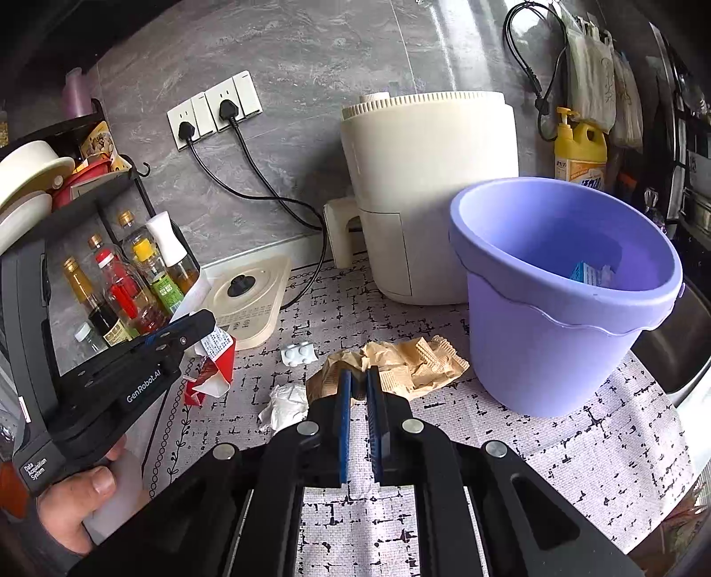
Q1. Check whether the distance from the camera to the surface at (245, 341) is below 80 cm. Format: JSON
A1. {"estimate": true}

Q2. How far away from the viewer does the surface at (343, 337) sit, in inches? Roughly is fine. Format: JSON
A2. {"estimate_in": 14}

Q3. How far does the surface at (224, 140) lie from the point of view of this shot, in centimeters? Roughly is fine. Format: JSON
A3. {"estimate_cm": 38}

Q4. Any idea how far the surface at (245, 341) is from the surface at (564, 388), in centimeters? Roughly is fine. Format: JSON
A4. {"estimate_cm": 36}

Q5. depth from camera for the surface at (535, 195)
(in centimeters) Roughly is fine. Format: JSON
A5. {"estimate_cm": 21}

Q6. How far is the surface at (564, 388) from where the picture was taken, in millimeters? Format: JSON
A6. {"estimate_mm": 149}

